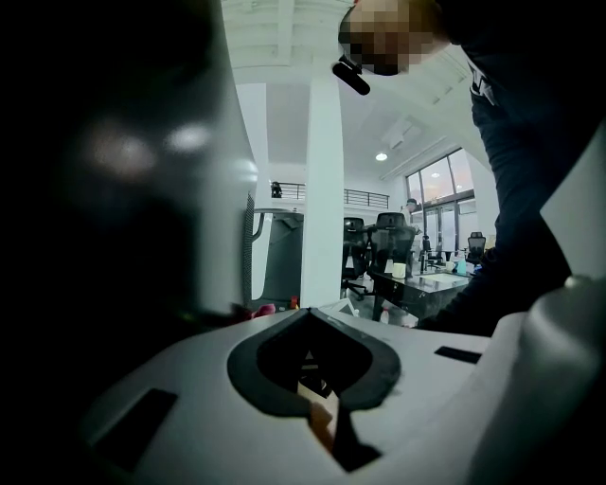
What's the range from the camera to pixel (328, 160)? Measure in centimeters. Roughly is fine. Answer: That's 80 cm.
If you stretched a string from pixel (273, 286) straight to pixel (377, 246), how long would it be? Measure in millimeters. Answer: Around 1221 mm.
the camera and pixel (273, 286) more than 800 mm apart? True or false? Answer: True.
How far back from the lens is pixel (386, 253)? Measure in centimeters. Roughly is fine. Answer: Depth: 150 cm.
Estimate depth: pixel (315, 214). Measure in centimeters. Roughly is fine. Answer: 78 cm or so.
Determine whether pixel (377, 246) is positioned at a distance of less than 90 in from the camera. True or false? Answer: True.
